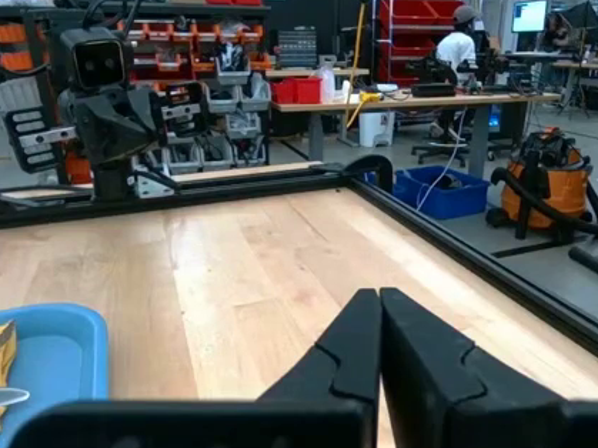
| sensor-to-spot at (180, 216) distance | 0.67 metres |
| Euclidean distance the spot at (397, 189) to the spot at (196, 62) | 1.50 metres |
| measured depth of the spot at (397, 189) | 3.01 metres |
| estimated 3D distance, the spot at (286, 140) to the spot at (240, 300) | 3.56 metres |
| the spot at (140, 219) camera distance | 0.66 metres |
